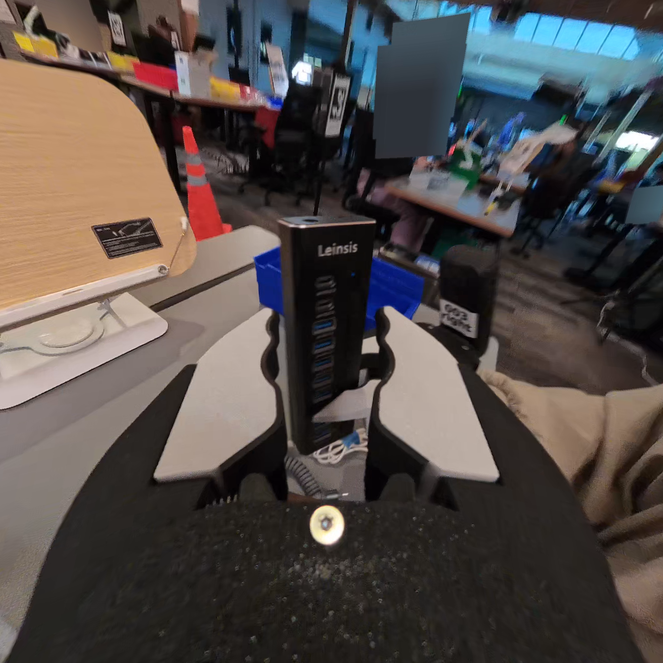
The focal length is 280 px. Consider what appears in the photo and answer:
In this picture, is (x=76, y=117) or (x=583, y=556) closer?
(x=583, y=556)

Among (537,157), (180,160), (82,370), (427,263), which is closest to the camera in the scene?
(82,370)

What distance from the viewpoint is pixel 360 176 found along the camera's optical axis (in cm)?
207.6

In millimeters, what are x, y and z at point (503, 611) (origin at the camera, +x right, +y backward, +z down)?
(25, -40, 40)

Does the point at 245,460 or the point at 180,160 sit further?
the point at 180,160

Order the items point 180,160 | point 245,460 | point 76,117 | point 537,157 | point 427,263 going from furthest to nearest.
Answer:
point 180,160 → point 537,157 → point 427,263 → point 76,117 → point 245,460

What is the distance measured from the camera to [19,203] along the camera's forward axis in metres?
0.28

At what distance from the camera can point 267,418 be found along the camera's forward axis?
0.07 metres

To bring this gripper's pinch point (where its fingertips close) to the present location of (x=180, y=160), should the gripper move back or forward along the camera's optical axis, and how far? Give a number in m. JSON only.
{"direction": "forward", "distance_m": 3.315}

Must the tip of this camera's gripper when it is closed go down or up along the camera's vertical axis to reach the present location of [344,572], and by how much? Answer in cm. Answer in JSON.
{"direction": "down", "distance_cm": 4.8}

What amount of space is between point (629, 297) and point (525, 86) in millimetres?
4313

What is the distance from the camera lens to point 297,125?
264.2 centimetres

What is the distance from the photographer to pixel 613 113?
15.040 ft

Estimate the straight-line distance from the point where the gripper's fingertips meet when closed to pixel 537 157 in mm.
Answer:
3970

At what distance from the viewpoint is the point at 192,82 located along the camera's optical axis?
2.06 meters

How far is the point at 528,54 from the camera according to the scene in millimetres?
4684

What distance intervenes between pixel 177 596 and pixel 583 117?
6.86 m

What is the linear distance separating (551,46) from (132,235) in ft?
23.98

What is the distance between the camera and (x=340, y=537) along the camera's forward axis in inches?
1.90

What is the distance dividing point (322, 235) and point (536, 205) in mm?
4159

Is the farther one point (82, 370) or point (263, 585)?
point (82, 370)

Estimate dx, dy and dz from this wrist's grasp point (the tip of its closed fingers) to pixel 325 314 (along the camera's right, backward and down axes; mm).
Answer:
(-2, -19, 0)

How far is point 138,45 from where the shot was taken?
12.262ft

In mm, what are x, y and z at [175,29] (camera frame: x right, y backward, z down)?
(-2233, -3983, -4324)

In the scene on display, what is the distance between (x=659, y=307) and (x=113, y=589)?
393.6 cm

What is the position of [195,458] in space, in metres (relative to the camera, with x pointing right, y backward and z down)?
(-0.031, -0.064, 0.029)

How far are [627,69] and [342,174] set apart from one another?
4811 mm
